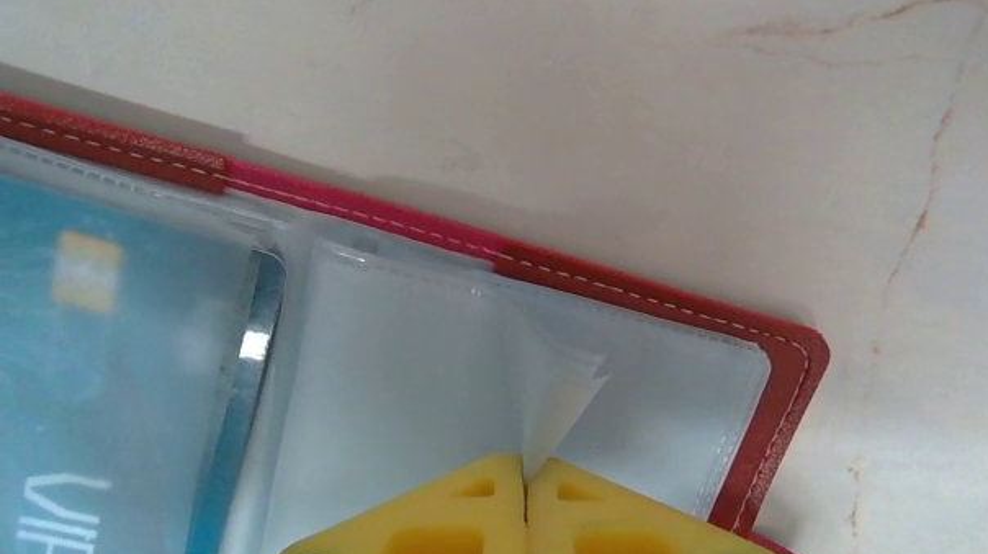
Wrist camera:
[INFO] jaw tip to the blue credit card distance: 66 millimeters
